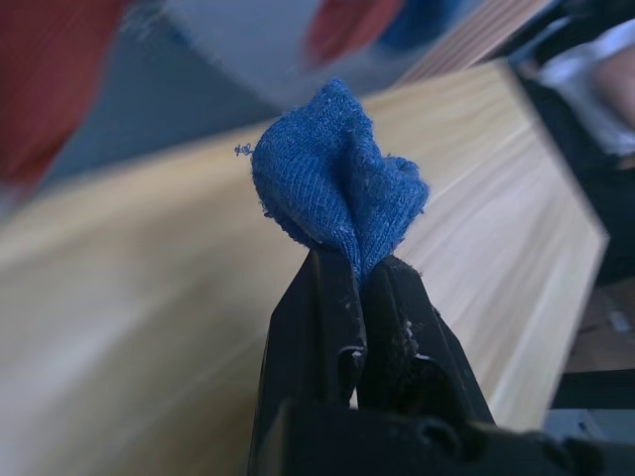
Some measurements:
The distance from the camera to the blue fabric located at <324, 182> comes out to 87 mm.
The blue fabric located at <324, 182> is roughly 28 mm across.
